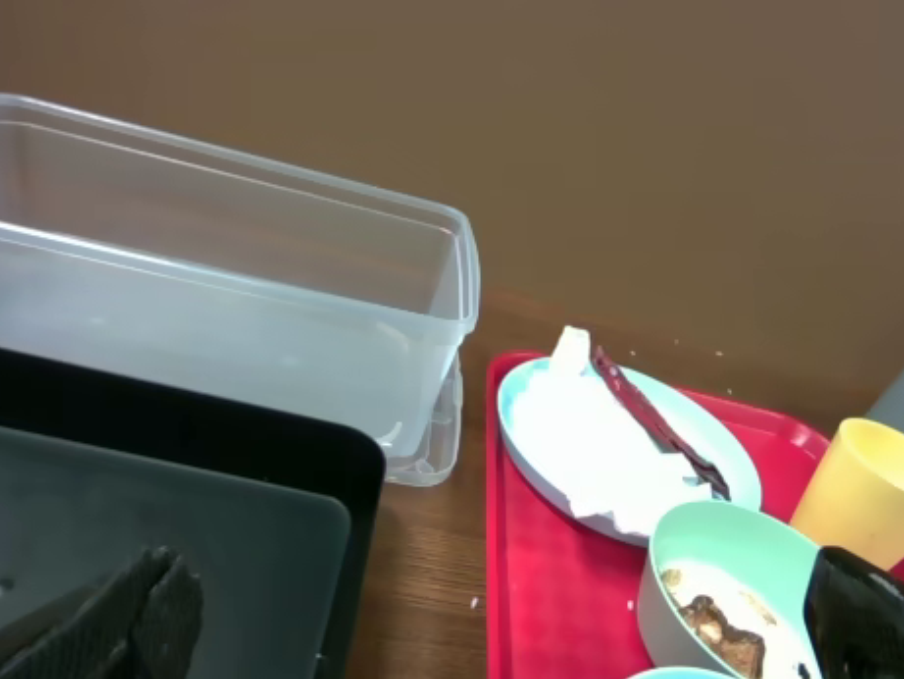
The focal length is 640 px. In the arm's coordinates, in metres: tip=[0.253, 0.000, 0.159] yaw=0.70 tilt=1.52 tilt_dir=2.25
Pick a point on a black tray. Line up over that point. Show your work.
Black tray: pixel (71, 513)
Going straight down, the gripper lands: below the image
Gap right in the image ≈ -0.145 m
Gap up in the image ≈ 0.141 m
Image right, in the arm's axes = (cos(yaw), sin(yaw)) = (cos(0.70), sin(0.70)) = (0.765, 0.644)
Image up, in the arm's axes = (-sin(yaw), cos(yaw)) = (-0.644, 0.765)
Move = gap right × image right + gap up × image up = -0.145 × (0.765, 0.644) + 0.141 × (-0.644, 0.765) = (-0.202, 0.014) m
New position = tip + move = (0.253, 0.000) + (-0.202, 0.014) = (0.051, 0.014) m
Distance to move = √((-0.202)² + 0.014²) = 0.202 m
Lined up already (within 0.02 m)? 0.202 ≥ 0.02, so no
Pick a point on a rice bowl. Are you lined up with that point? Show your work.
Rice bowl: pixel (728, 577)
Going straight down, the gripper lands: below the image
Gap right in the image ≈ 0.177 m
Gap up in the image ≈ 0.176 m
Image right, in the arm's axes = (cos(yaw), sin(yaw)) = (cos(0.70), sin(0.70)) = (0.765, 0.644)
Image up, in the arm's axes = (-sin(yaw), cos(yaw)) = (-0.644, 0.765)
Move = gap right × image right + gap up × image up = 0.177 × (0.765, 0.644) + 0.176 × (-0.644, 0.765) = (0.022, 0.249) m
New position = tip + move = (0.253, 0.000) + (0.022, 0.249) = (0.275, 0.249) m
Distance to move = √(0.022² + 0.249²) = 0.250 m
Lined up (within 0.02 m)? 0.250 ≥ 0.02, so no
